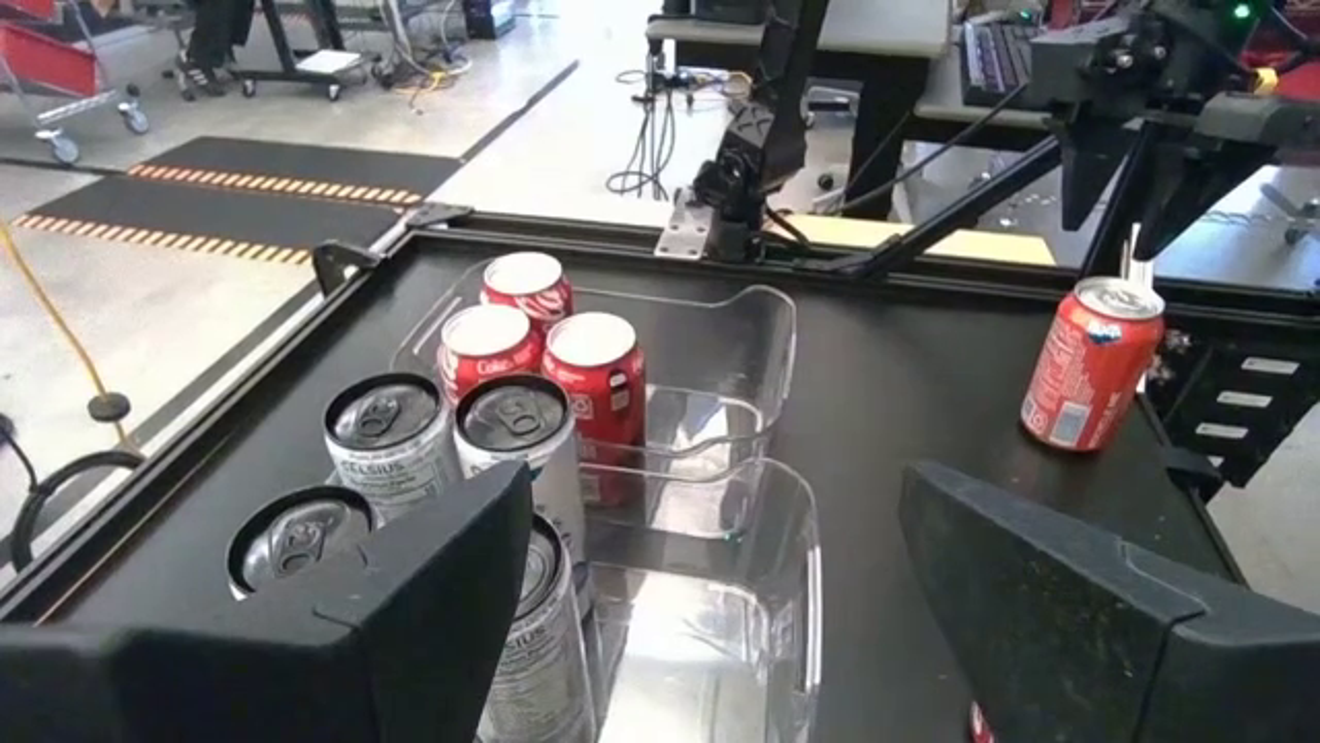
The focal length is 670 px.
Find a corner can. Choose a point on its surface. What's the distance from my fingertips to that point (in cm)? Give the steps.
Where the fingertips would meet: pixel (727, 494), depth ≈ 11.0 cm
Corner can: pixel (1090, 370), depth ≈ 47.3 cm
Forward = object depth - fingertip depth = 47.3 - 11.0 = 36.3 cm
Right of the fingertips ≈ 29.3 cm
Down from the fingertips ≈ -2.4 cm
Distance = √(forward² + right² + down²) = √(36.3² + 29.3² + (-2.4)²) = 46.7 cm
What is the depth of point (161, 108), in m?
4.168
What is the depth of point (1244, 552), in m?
1.461
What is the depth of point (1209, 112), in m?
0.345
